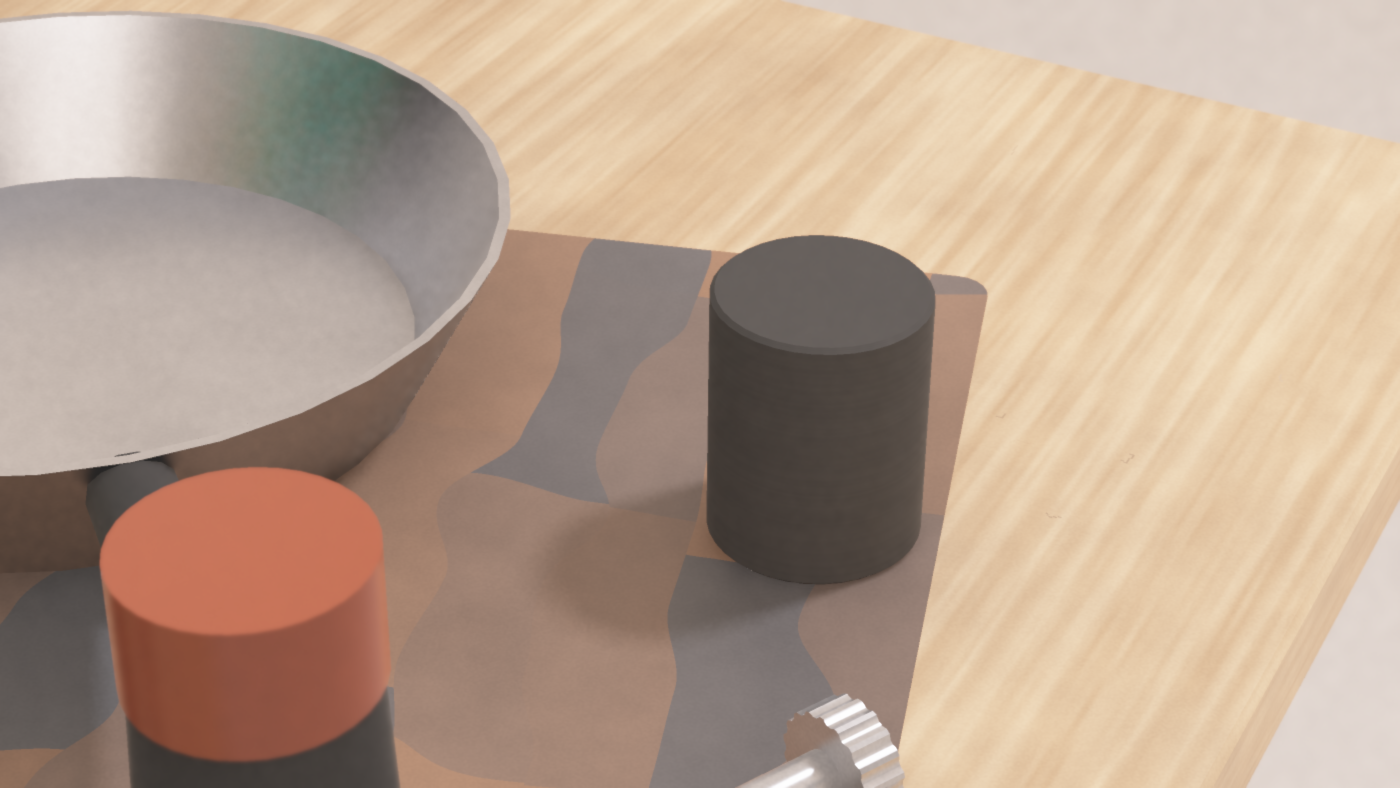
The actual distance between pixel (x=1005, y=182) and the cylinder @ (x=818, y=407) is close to 9 inches.
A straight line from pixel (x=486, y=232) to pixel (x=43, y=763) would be 8 inches long.
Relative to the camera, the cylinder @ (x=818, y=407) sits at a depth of 25 inches.
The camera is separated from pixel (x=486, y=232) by 29 inches.
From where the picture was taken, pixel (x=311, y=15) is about 37 inches away.
